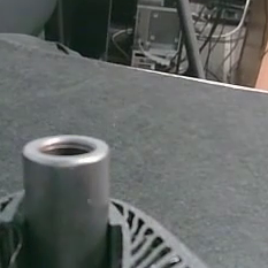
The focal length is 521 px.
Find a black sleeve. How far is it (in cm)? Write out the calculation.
Position in the image: (64, 190)
Edge pixels: (22, 224), (107, 224)
Apparent size = 107 − 22 = 85 px
Physical size ≈ 1.9 cm
Depth = focal length × physical size ÷ apparent size = 521 × 1.9 ÷ 85 = 11.6 cm
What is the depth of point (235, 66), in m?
1.327
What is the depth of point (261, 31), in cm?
118.6
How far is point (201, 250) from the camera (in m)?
0.270
